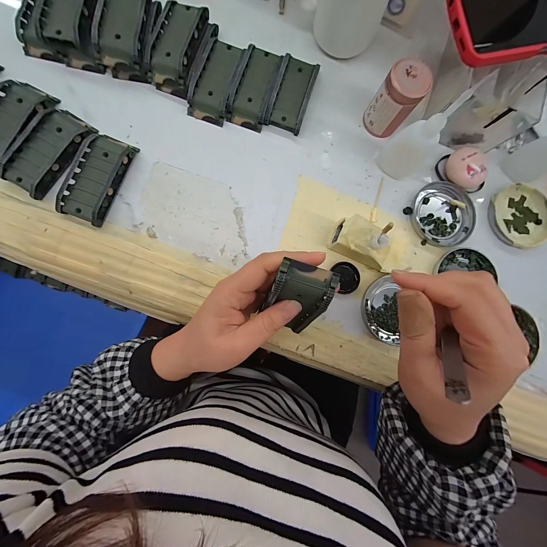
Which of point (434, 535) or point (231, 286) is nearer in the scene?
point (231, 286)

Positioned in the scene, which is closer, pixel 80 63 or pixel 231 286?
pixel 231 286

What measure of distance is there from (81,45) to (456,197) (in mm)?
462

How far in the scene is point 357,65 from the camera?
321 millimetres

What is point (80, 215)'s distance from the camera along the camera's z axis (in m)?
0.262

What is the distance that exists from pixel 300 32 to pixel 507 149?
0.309m

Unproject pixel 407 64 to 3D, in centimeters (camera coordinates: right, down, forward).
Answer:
(13.7, -21.2, 25.5)

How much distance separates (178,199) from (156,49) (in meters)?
0.165

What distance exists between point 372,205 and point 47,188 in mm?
362

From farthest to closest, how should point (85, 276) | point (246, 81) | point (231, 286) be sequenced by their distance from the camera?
point (246, 81) → point (85, 276) → point (231, 286)

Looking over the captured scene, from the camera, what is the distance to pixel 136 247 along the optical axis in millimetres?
267

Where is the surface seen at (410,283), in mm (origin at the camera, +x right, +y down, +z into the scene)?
(89, 6, 164)

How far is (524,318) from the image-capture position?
30.2 centimetres

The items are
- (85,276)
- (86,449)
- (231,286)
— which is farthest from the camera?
(85,276)

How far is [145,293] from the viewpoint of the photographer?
26.4 cm

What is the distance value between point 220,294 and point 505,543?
2.523 meters

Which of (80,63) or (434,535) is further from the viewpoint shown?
(80,63)

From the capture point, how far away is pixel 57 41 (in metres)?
0.271

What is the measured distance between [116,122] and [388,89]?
302 mm

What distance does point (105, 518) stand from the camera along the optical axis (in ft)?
0.428

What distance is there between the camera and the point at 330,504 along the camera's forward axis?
0.179 m

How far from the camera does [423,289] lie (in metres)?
0.158

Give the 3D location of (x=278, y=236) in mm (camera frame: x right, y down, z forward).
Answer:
(5, -43, 288)
